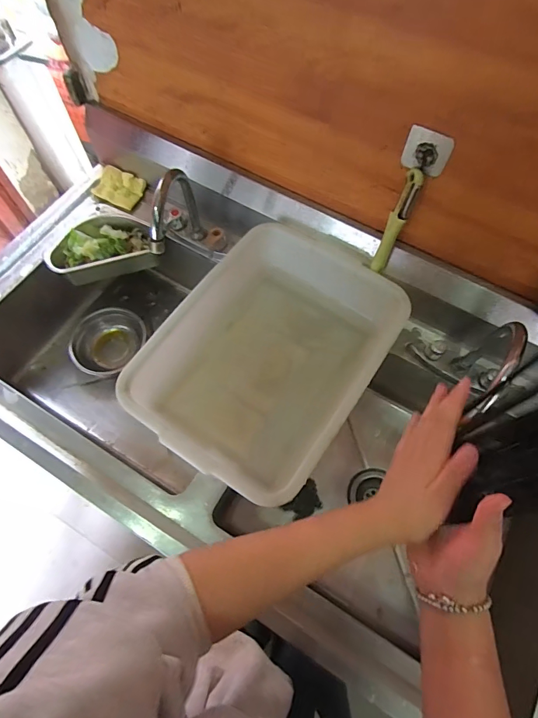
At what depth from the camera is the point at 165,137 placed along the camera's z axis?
2.420 feet

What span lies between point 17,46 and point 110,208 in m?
1.006

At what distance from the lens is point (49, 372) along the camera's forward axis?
0.852 meters

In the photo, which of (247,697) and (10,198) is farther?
(10,198)

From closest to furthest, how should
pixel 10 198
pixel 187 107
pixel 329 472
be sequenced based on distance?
pixel 187 107
pixel 329 472
pixel 10 198

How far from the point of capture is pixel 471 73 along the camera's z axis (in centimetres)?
41.8

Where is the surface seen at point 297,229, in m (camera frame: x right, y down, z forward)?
(0.049, -0.217, 0.661)

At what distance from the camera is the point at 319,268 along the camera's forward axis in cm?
67.4

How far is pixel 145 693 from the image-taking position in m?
0.232

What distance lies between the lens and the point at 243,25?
0.491 metres

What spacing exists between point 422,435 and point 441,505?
0.065 m

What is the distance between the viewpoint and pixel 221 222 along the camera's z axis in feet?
2.715

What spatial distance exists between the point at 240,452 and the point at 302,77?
53.4 cm

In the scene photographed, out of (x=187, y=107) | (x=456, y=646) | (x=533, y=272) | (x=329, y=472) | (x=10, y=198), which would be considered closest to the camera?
(x=456, y=646)

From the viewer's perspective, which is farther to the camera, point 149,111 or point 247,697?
point 149,111

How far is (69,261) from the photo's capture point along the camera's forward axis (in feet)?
2.556

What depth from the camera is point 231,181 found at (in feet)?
2.528

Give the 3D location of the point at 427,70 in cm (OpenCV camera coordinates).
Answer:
(17.7, -32.3, 44.0)

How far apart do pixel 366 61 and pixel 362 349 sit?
0.398m

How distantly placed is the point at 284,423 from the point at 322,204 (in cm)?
37.2

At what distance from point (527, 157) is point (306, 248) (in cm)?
32.1

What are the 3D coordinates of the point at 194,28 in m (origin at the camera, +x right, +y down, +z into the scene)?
(-0.101, -0.446, 0.531)

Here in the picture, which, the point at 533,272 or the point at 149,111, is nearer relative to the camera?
the point at 533,272
